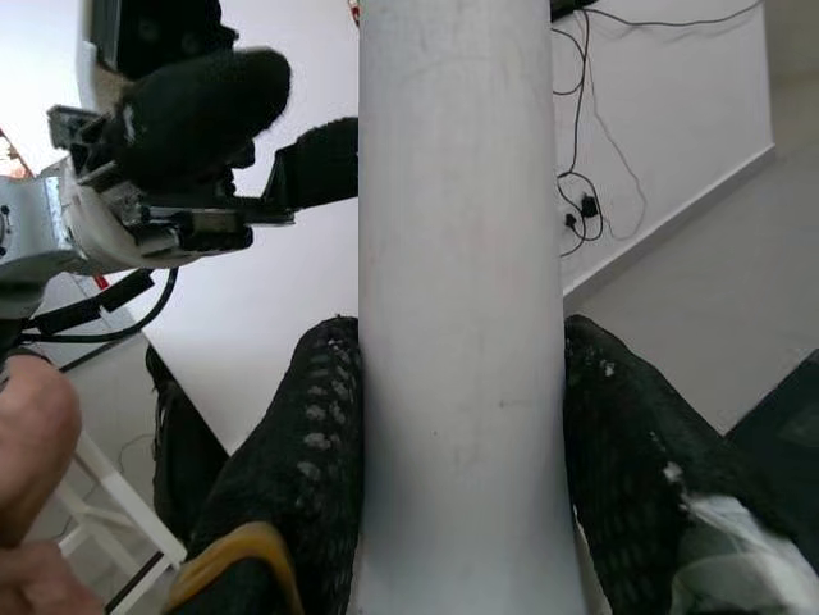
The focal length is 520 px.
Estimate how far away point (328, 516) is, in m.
0.060
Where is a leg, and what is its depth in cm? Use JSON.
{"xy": [462, 282], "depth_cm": 7.6}
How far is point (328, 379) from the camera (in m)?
0.075
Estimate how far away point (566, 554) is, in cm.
7.8
